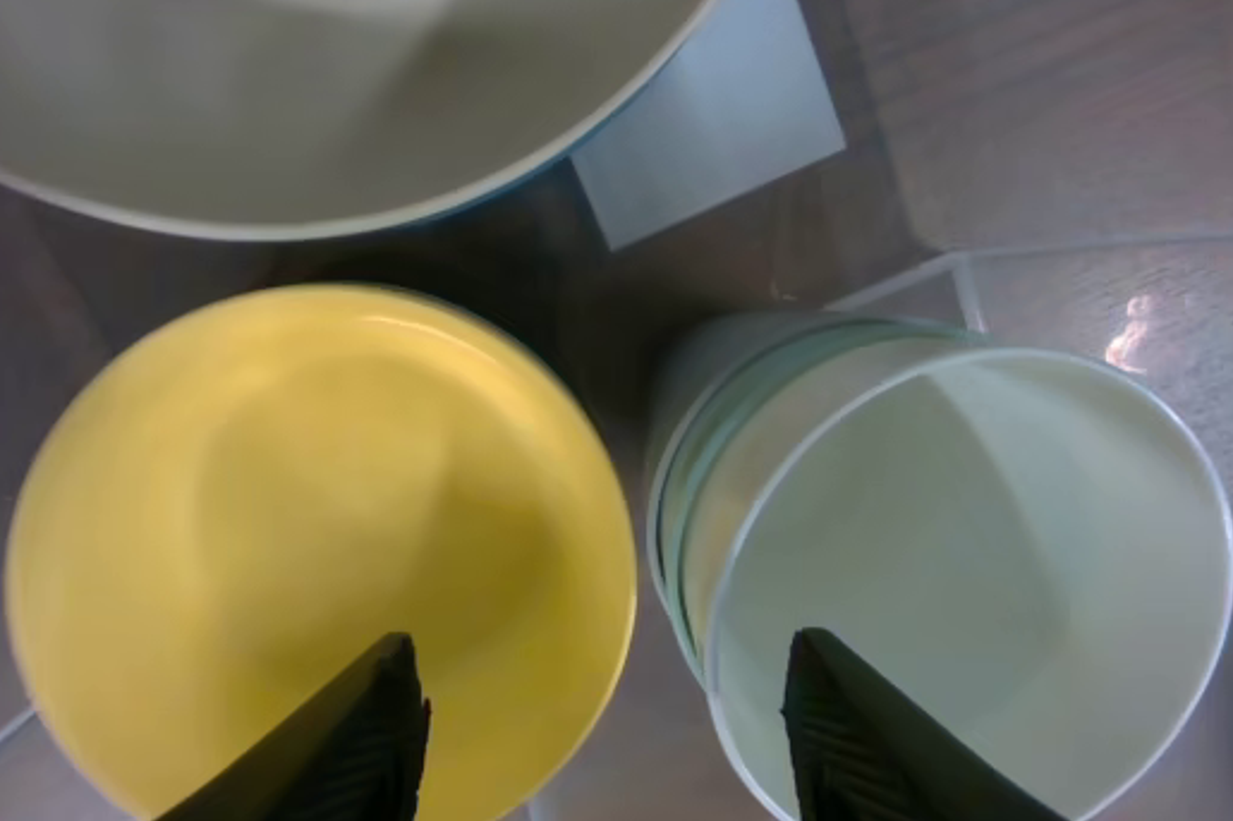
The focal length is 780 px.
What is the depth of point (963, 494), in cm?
14.8
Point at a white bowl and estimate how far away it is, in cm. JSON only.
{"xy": [209, 99], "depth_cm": 17.0}
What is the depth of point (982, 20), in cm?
21.7
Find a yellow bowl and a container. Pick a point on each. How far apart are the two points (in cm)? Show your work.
Yellow bowl: at (319, 479), depth: about 17.5 cm
Container: at (958, 537), depth: about 14.8 cm
Difference across the image: about 13.2 cm
Depth difference = 17.5 - 14.8 = 2.7 cm
Straight-line distance = sqrt(difference across the image^2 + depth difference^2) = sqrt(13.2^2 + 2.7^2) = 13.5 cm
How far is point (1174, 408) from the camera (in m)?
0.252
